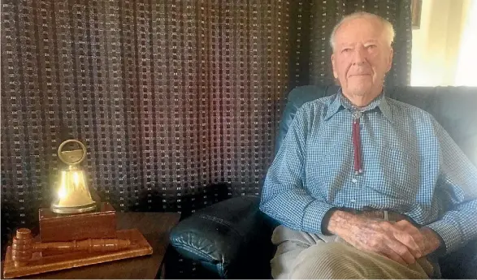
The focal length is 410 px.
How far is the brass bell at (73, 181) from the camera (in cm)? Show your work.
Edges: (73, 139), (73, 213)
True span ≈ 20.4 cm
Span in pixels = 213 - 139 = 74 px
Distance from the camera = focal length × true span / span in pixels = 410 × 20.4 / 74 = 113.0 cm
